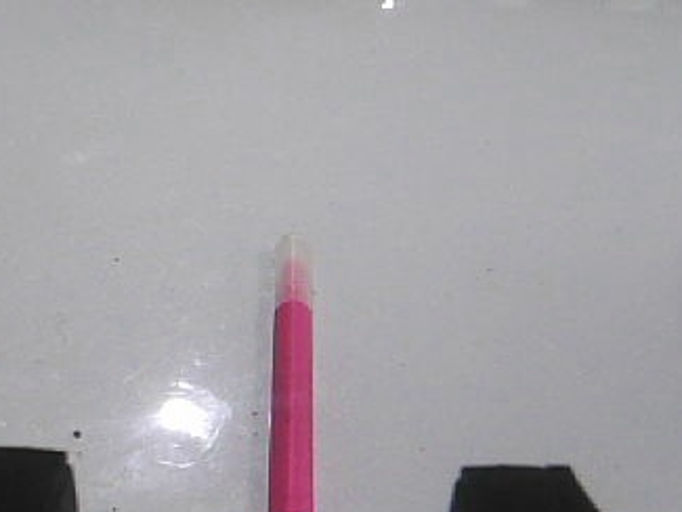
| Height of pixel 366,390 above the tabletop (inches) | 0.0 |
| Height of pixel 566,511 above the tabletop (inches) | 9.3 |
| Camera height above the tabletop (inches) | 13.0 |
